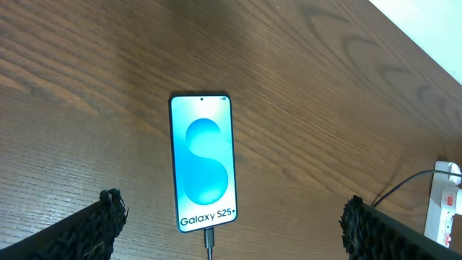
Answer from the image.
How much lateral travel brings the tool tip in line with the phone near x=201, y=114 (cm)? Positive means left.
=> 3.7
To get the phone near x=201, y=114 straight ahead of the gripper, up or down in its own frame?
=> down
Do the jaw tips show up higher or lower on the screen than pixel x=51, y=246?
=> higher
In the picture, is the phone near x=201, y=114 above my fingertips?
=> yes
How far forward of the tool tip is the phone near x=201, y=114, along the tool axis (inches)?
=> 7.2
